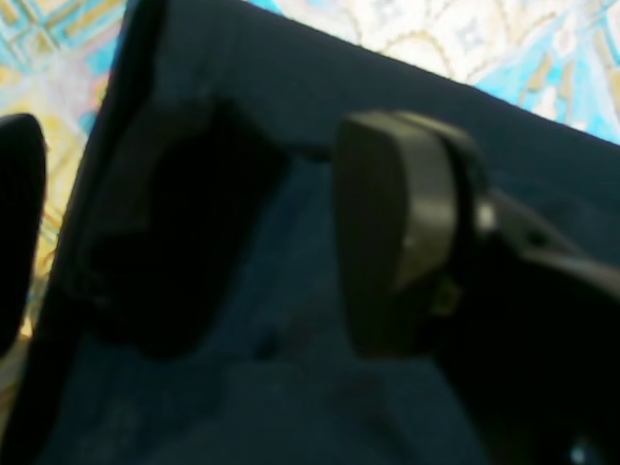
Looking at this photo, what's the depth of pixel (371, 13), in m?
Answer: Pixel (371, 13) sits about 0.187 m away.
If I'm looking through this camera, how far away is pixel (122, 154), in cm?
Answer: 14.0 cm.
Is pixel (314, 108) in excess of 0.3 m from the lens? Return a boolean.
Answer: false
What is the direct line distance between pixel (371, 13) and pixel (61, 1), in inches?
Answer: About 3.8 in.
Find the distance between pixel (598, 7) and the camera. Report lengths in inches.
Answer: The camera is 9.1 in from pixel (598, 7).
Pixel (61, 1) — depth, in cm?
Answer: Estimated at 14.3 cm.
